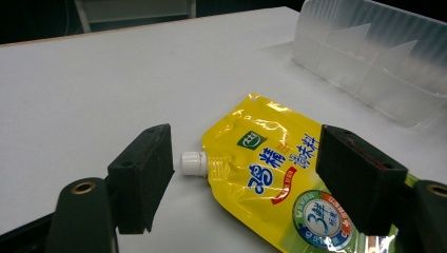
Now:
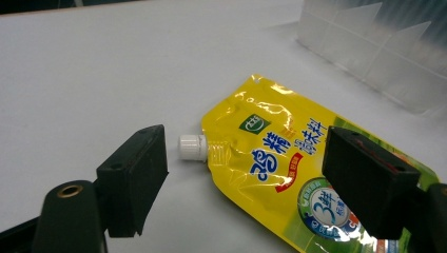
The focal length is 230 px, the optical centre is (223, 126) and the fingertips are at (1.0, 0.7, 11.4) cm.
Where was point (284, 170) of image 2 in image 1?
[279, 183]
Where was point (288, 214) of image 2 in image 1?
[283, 225]
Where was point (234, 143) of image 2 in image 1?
[232, 159]
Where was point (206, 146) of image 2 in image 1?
[206, 161]
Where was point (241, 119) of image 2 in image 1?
[239, 136]
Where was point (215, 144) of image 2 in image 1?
[215, 160]
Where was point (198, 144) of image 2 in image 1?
[199, 160]
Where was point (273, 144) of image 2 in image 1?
[269, 159]
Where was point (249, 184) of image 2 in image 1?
[247, 197]
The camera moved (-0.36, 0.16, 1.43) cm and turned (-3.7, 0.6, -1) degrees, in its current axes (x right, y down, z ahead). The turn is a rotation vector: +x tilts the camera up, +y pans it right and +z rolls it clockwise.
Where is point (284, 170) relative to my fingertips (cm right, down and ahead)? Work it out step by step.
Match in image 1: (279, 183)
Lens distortion: small
Without the rotation = (279, 183) rotated by (3.7, -0.6, 1) degrees = (275, 168)
Disparity in x = 275 − 284 = -9 px, too small to triangulate
Depth by eye ≈ 17.3 cm
Right of the camera = (x − centre x) × depth ÷ focal length = (284 − 223) × 17.3 ÷ 230 = 4.6 cm
Down from the camera = (y − centre y) × depth ÷ focal length = (170 − 126) × 17.3 ÷ 230 = 3.3 cm
Offset = (right, down, depth) − fingertips = (4.6, 3.3, 17.3) − (1.0, 0.7, 11.4) = (3.6, 2.6, 5.9) cm
Between the fingers? no
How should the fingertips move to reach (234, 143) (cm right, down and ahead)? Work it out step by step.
Match in image 1: (232, 159)
Lens distortion: small
Without the rotation = (232, 159) rotated by (3.7, -0.6, 1) degrees = (229, 144)
Disparity in x = 229 − 234 = -5 px, too small to triangulate
Depth by eye ≈ 18.9 cm
Right of the camera = (x − centre x) × depth ÷ focal length = (234 − 223) × 18.9 ÷ 230 = 0.9 cm
Down from the camera = (y − centre y) × depth ÷ focal length = (143 − 126) × 18.9 ÷ 230 = 1.4 cm
Offset = (right, down, depth) − fingertips = (0.9, 1.4, 18.9) − (1.0, 0.7, 11.4) = (-0.1, 0.7, 7.5) cm
Between the fingers? no
